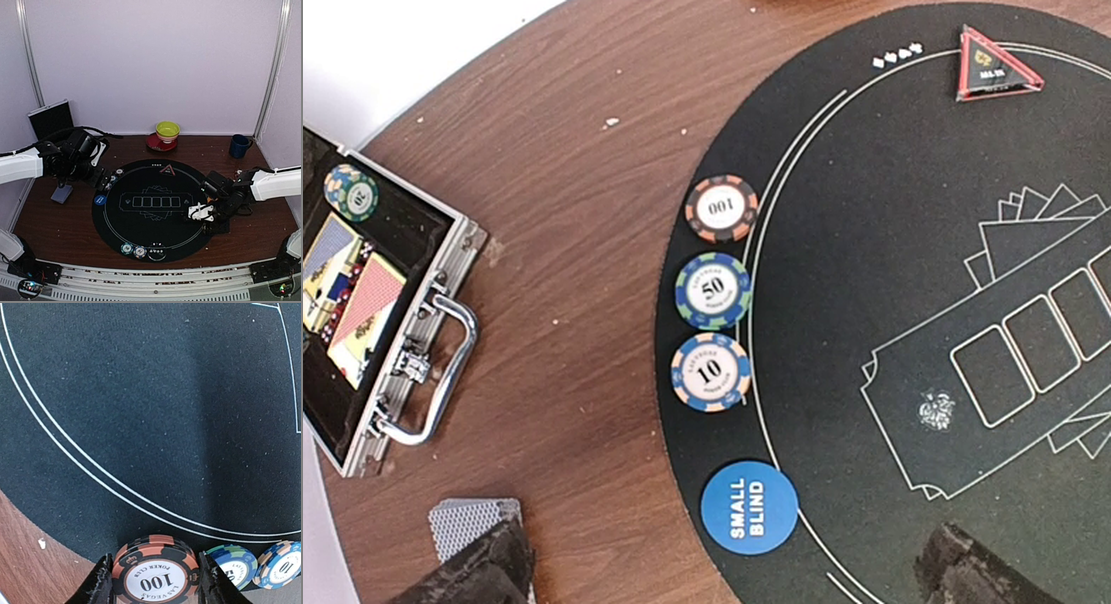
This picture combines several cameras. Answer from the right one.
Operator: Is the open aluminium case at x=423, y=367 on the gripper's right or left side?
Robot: left
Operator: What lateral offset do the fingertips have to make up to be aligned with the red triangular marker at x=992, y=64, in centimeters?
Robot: right 17.8
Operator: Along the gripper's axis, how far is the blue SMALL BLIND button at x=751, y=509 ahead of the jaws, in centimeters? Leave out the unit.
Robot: 9.9
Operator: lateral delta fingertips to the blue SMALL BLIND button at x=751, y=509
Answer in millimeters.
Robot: right 14
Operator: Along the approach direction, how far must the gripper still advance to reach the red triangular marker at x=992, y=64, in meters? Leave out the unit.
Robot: 0.236
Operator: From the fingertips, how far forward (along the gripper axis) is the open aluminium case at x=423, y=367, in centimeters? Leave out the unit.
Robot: 16.1
